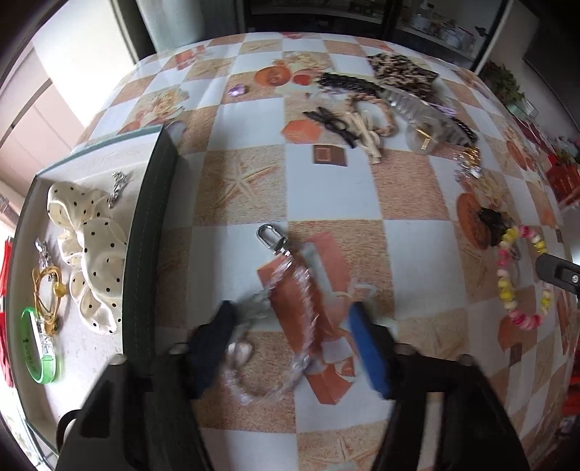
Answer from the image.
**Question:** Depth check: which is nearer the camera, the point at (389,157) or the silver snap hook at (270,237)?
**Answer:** the silver snap hook at (270,237)

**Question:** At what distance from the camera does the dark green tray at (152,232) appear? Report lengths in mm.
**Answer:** about 124 mm

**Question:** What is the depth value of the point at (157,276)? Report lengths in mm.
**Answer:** about 127 mm

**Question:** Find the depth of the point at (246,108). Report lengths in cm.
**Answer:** about 18 cm

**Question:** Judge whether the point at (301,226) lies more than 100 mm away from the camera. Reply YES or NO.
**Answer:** YES

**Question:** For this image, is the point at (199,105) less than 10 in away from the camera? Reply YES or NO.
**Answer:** YES

